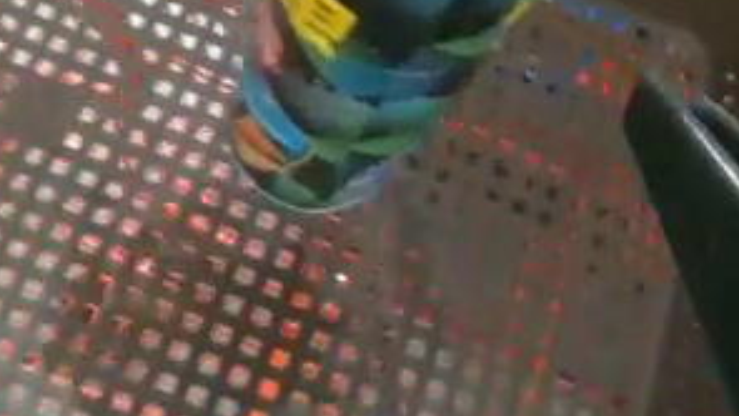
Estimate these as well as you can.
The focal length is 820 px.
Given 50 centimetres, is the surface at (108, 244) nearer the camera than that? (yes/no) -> Yes.
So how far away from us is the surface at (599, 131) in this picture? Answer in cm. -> 34.4 centimetres, roughly.
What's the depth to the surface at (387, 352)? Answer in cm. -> It's about 30.4 centimetres away.
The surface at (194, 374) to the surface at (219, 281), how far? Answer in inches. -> Roughly 1.3 inches.
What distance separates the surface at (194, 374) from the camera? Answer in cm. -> It's roughly 28.4 centimetres from the lens.
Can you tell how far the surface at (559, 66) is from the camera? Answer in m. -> Roughly 0.345 metres from the viewpoint.
